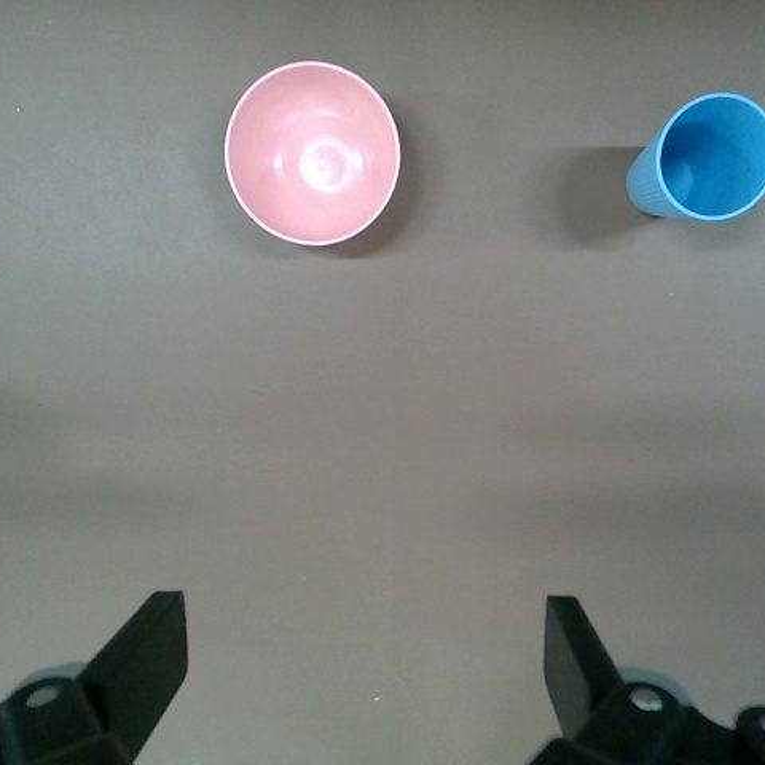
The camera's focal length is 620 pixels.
Q1. Edge to edge, how wide is the bowl @ column 309, row 144? Roughly is fine. Spell it out.
A1. One hundred thirty-five millimetres.

Q2. the depth at the bowl @ column 309, row 144? Roughly is fine. Spell it out.
A2. Five hundred ten millimetres.

